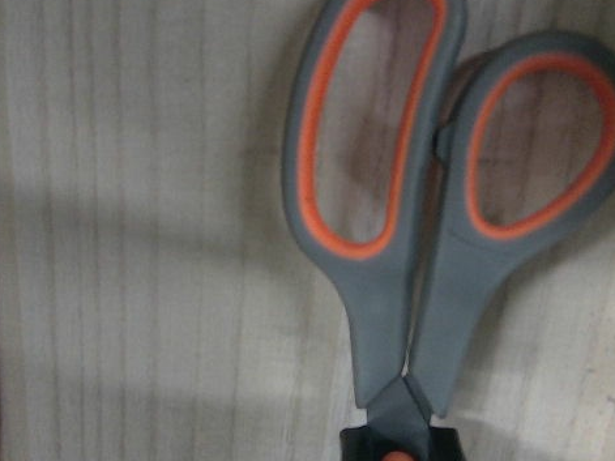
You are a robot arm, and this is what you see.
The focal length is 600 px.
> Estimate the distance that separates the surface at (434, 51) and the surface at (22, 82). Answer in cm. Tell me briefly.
Going straight from the surface at (434, 51) to the surface at (22, 82) covers 11.9 centimeters.
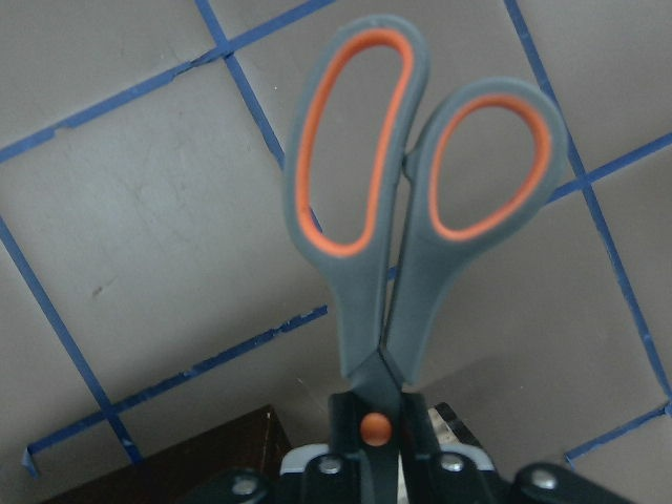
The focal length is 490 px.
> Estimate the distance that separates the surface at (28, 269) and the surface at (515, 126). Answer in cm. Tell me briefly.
Going straight from the surface at (28, 269) to the surface at (515, 126) covers 44.0 centimeters.
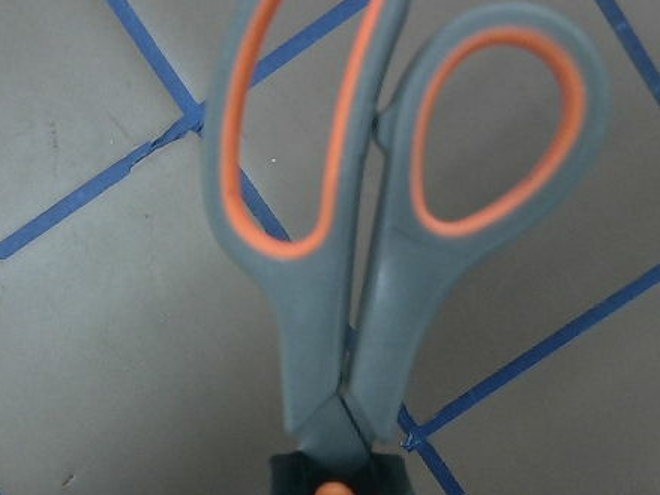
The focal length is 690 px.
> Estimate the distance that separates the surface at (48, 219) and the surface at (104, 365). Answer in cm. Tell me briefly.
Going straight from the surface at (48, 219) to the surface at (104, 365) covers 9.4 centimeters.
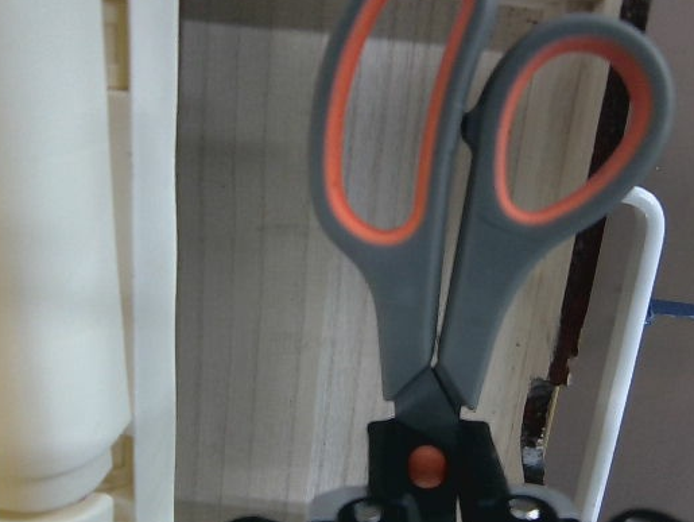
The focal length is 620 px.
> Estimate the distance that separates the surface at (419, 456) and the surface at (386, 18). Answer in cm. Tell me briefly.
Going straight from the surface at (419, 456) to the surface at (386, 18) covers 17.7 centimeters.
